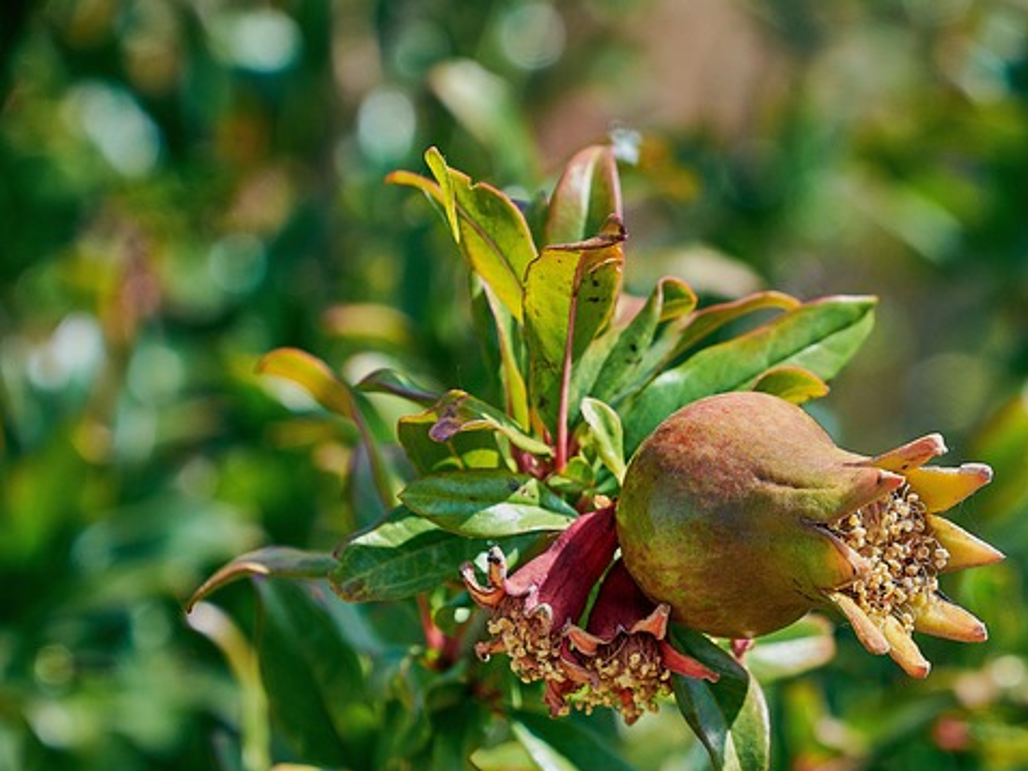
**What size is the unripe pomegranate along its longest edge? [centimeters] Round it.**
6 centimeters

**Of the two, the unripe pomegranate and the narrow leaf @ (757, 356), which one is farther back?**
The narrow leaf

**Compute the depth of the shaded leaf @ (567, 313) in camera coordinates. [centimeters] Round it.**
39 centimeters

